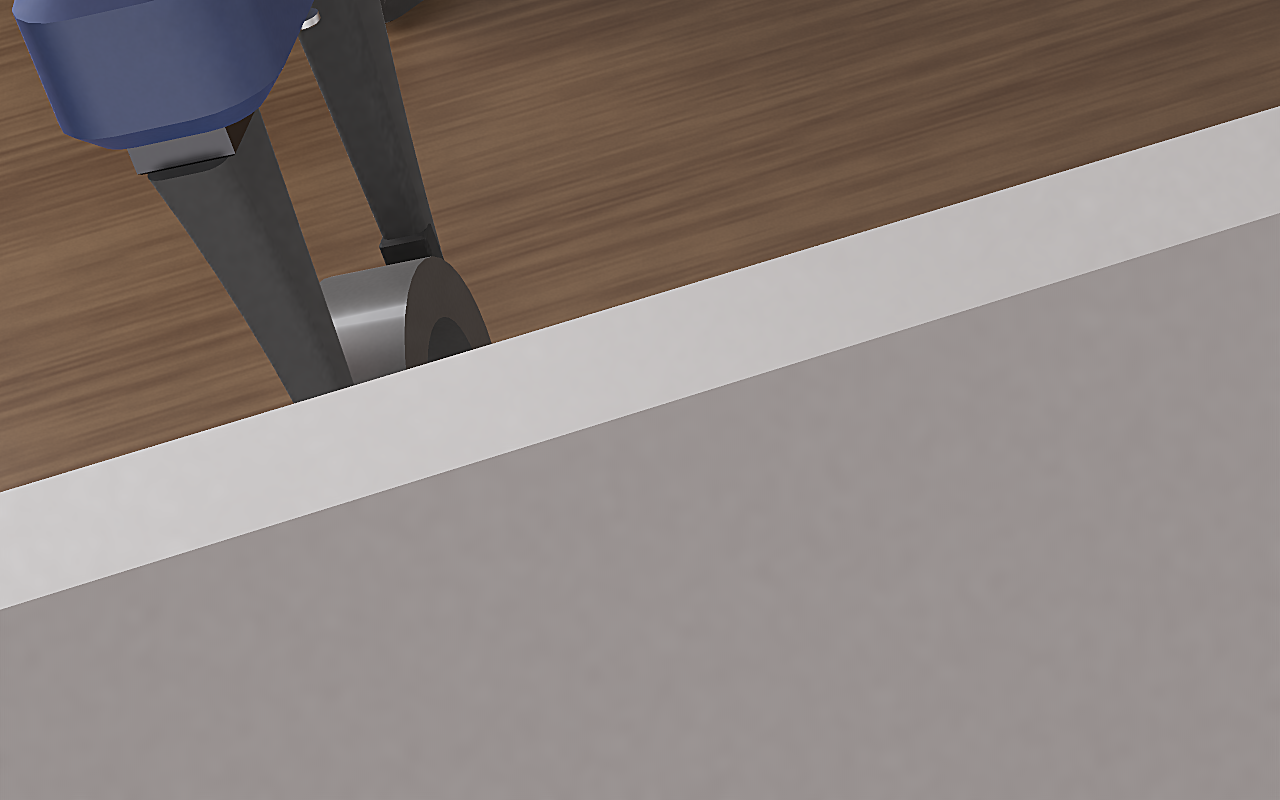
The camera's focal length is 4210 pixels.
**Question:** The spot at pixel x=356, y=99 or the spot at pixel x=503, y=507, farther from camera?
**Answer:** The spot at pixel x=356, y=99

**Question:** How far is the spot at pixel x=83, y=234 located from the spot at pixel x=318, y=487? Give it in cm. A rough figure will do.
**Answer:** Roughly 52 cm

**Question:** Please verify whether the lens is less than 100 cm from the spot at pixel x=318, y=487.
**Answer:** Yes

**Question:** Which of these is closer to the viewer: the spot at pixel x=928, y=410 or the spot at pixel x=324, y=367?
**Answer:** The spot at pixel x=928, y=410

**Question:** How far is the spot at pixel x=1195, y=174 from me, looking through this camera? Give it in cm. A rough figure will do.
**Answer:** Roughly 61 cm

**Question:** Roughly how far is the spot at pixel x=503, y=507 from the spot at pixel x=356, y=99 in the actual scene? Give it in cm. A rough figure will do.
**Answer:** Roughly 18 cm

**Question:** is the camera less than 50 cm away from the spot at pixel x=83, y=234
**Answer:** No

